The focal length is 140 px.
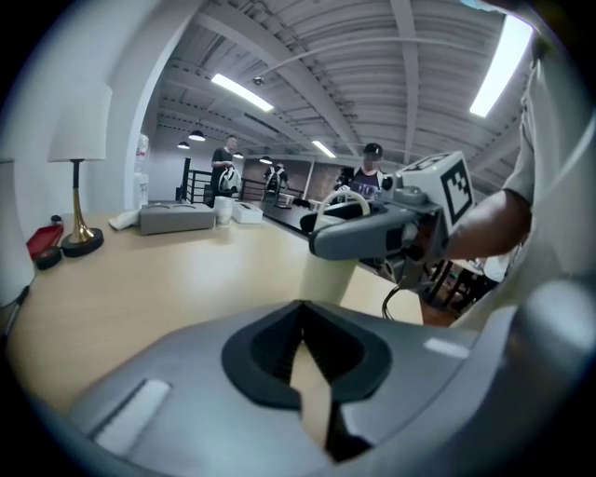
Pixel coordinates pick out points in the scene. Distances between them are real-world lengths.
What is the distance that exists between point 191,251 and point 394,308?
1.680ft

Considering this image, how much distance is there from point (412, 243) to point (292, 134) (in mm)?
4562

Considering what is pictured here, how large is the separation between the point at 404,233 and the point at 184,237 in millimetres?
495

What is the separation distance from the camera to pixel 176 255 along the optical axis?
10.35 inches

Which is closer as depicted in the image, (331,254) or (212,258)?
(331,254)

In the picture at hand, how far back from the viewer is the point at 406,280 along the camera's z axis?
0.374 feet

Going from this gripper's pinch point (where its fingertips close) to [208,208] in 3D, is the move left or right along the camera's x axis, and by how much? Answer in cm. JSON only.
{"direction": "left", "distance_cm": 34.0}

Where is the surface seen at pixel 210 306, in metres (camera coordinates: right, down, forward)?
(-0.136, 0.113, 0.182)

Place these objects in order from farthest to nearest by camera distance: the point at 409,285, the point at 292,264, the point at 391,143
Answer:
the point at 391,143 → the point at 292,264 → the point at 409,285

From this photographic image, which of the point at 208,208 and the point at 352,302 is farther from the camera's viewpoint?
the point at 208,208

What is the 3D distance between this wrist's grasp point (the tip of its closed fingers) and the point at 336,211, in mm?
119

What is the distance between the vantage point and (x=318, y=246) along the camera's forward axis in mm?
109

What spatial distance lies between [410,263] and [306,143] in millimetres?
4936

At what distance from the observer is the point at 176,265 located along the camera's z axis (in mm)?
236

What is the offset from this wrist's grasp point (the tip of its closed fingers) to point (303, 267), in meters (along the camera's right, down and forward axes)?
(0.004, 0.041, 0.263)

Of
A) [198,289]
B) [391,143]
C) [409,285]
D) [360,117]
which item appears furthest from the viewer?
[391,143]

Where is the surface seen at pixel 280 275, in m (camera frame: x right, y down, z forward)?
(-0.042, 0.098, 0.317)

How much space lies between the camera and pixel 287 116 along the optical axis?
115.93 inches

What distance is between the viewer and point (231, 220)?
0.61 metres

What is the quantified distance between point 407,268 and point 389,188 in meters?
0.08

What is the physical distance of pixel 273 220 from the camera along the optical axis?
2.866 feet

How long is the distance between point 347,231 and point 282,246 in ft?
1.28

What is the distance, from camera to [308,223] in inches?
7.01

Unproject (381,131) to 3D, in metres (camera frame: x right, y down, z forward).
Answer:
(1.895, -2.339, 2.520)

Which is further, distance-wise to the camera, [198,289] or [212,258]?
[212,258]

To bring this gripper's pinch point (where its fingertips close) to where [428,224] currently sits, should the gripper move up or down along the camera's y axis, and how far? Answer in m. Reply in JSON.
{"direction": "up", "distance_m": 0.061}

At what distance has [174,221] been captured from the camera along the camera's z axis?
0.34 metres
